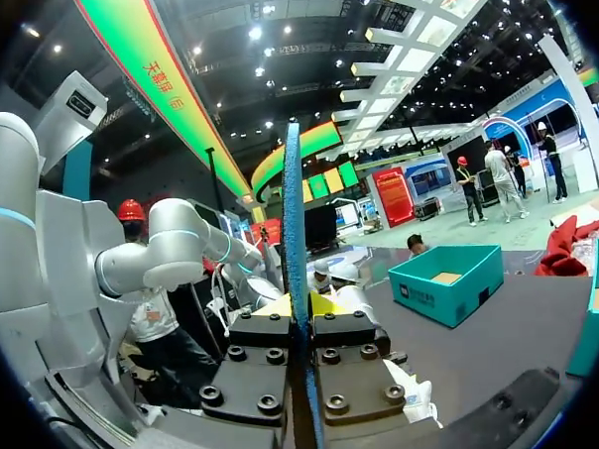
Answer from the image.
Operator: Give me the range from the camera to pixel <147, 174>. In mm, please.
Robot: around 5952mm
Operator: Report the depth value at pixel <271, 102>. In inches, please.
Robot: around 236.0in
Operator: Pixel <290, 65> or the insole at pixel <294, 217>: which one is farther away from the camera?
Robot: pixel <290, 65>
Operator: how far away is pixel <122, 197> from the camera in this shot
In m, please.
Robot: around 5.380m
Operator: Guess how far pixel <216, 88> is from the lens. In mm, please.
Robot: around 4880mm
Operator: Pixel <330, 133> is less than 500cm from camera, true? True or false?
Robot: false
